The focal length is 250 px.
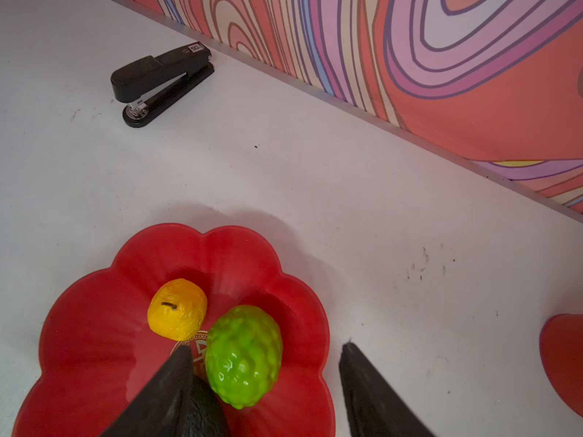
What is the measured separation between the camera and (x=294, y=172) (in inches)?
13.42

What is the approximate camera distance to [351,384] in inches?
3.33

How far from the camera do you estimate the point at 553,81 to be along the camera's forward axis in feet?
1.040

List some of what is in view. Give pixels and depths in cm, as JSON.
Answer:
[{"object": "black stapler", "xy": [161, 81], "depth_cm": 30.7}, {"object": "green ball", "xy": [242, 356], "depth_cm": 18.9}]

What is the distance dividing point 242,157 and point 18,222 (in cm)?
27.2

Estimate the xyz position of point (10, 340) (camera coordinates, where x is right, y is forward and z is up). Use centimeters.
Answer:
(-28.0, 21.5, -11.4)

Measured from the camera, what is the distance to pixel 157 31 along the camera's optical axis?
15.06 inches

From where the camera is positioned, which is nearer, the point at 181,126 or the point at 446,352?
the point at 446,352

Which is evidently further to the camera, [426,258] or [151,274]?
[426,258]

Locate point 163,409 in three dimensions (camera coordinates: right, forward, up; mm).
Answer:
(-36, 65, -49)

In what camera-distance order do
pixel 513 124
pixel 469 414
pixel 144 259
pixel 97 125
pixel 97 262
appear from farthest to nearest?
pixel 513 124
pixel 97 125
pixel 469 414
pixel 97 262
pixel 144 259

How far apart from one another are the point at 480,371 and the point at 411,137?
310 millimetres

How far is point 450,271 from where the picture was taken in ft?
1.093

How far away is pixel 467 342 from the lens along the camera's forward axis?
0.306 meters

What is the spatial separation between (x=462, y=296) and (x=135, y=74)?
473 mm

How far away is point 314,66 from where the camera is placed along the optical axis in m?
0.402

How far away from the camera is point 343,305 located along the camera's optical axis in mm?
292

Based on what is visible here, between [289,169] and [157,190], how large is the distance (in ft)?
0.572
